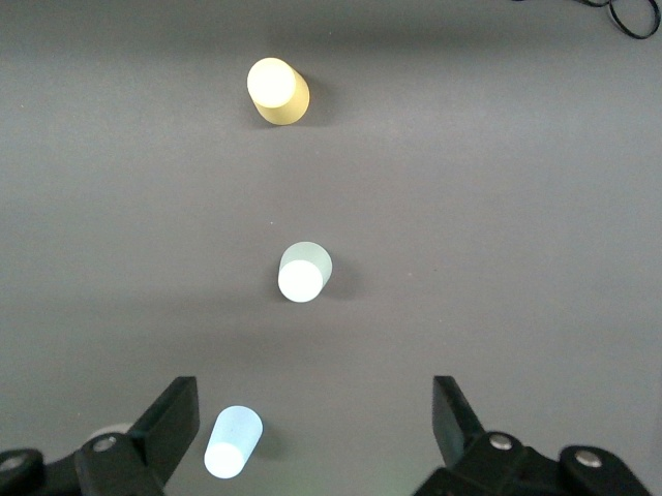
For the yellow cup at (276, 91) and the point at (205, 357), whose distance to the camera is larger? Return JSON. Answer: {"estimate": "point at (205, 357)"}
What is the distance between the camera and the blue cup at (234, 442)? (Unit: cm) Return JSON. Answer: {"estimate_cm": 56.8}
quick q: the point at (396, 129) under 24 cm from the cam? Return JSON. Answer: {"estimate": false}
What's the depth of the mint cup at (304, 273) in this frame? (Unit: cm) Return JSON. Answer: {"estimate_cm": 50.5}
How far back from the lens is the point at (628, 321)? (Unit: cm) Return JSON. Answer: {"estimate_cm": 59.8}
